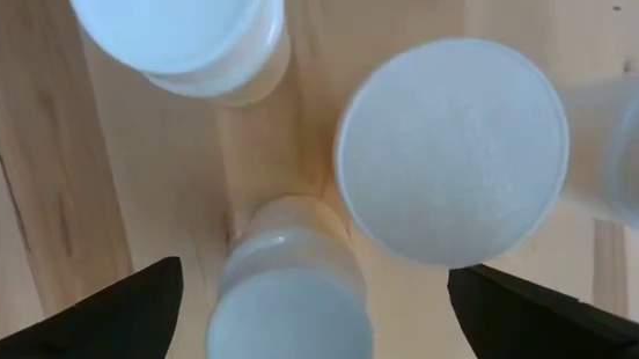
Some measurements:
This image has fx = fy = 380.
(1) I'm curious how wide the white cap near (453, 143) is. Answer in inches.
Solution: 1.7 inches
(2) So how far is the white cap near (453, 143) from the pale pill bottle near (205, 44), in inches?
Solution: 1.9 inches
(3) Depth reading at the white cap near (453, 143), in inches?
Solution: 2.8 inches
